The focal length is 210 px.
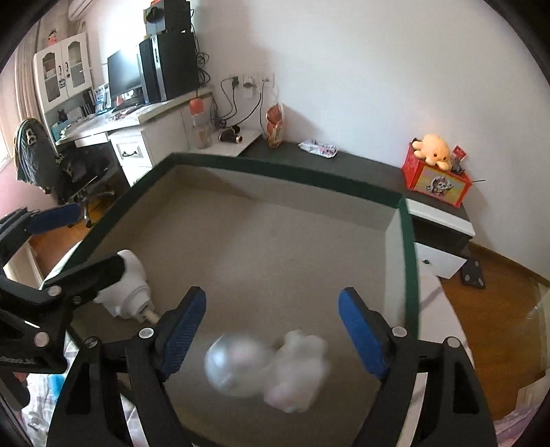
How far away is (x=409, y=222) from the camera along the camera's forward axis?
0.153 meters

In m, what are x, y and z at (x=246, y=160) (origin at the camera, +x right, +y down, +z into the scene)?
(-0.025, -0.080, 0.216)

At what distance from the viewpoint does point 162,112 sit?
741mm

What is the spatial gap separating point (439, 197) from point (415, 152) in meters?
0.254

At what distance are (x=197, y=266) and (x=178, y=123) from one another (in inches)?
37.49

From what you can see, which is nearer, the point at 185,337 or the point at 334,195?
the point at 185,337

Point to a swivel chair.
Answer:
[38,155]

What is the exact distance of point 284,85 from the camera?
33.95 inches

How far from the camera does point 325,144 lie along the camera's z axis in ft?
3.344

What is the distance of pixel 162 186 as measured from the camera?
238 millimetres

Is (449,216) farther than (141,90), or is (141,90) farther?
(141,90)

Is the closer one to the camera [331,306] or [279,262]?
[331,306]

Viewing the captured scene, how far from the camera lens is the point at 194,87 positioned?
881mm

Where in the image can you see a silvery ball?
[236,364]

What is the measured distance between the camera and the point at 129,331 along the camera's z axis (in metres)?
0.141

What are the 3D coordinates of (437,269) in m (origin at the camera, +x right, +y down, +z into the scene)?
(0.854, 0.171, 0.827)

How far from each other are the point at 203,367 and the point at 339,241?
0.171 meters

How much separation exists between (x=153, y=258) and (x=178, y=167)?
124mm

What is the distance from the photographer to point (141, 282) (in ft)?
0.481
